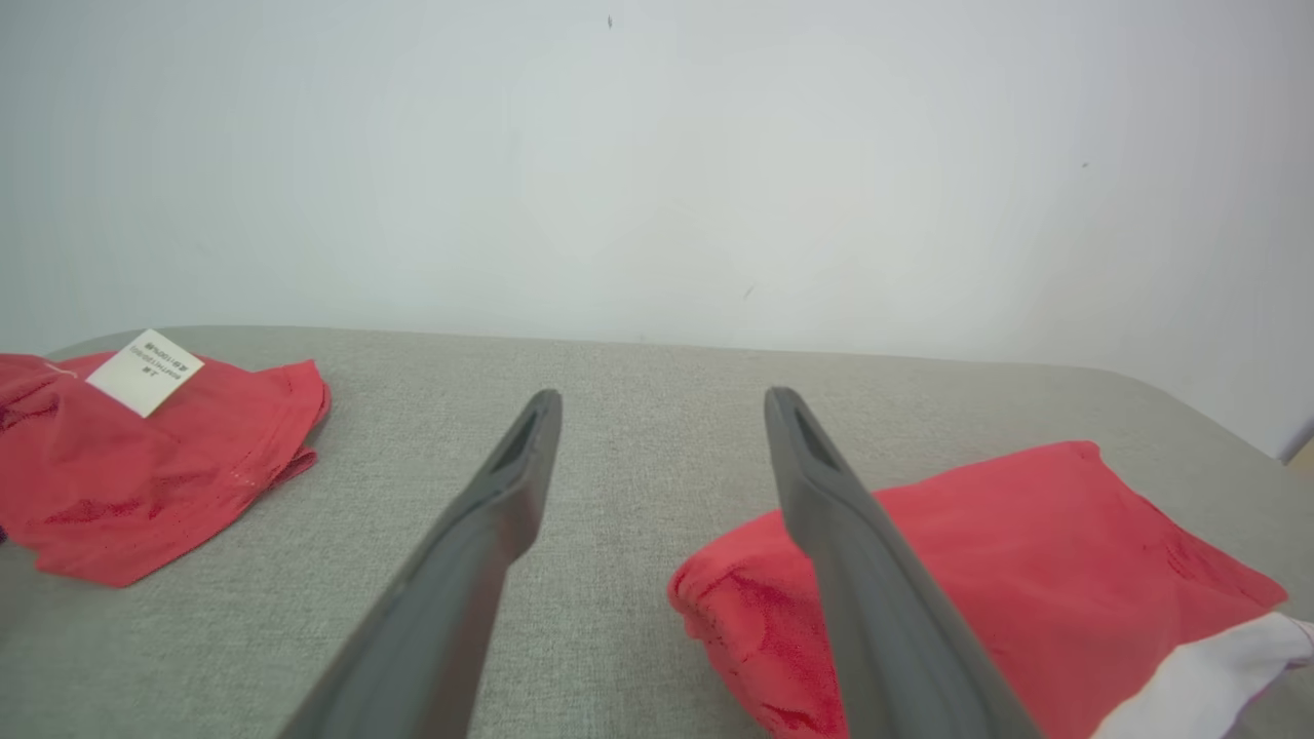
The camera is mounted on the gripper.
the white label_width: 3.4 cm.
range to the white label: 21.9 cm.
